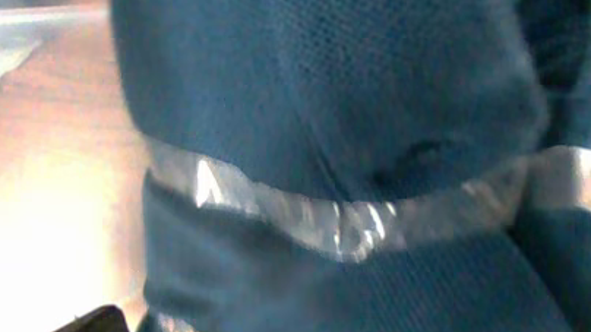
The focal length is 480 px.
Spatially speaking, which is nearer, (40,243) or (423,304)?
(423,304)

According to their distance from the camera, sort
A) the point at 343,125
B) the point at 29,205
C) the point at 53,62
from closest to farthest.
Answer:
the point at 343,125 < the point at 53,62 < the point at 29,205

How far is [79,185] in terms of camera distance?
0.720 feet

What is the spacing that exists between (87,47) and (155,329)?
119 millimetres

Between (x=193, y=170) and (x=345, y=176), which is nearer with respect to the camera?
(x=345, y=176)

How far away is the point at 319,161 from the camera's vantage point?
0.285ft

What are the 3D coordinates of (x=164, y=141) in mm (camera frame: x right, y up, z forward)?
(-28, 6, 109)

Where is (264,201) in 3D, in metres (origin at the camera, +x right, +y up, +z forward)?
(-0.006, -0.007, 0.099)

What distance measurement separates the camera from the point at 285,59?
0.08 meters

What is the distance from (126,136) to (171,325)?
97mm

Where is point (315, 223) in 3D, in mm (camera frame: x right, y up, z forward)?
(4, -11, 95)

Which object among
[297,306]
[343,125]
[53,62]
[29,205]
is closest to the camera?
[343,125]

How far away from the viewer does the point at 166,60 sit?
0.10 m

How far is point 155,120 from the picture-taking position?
4.24 inches

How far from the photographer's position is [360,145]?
82 millimetres

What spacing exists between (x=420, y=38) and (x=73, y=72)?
6.72 inches

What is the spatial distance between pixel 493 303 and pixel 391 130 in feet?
0.13

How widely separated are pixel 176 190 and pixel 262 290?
3.0 centimetres

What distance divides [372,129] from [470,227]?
28 mm

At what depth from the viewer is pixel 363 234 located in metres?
0.09

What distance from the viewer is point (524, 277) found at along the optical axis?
0.283 ft

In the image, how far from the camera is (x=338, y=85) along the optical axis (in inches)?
3.03

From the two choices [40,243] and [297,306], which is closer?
[297,306]
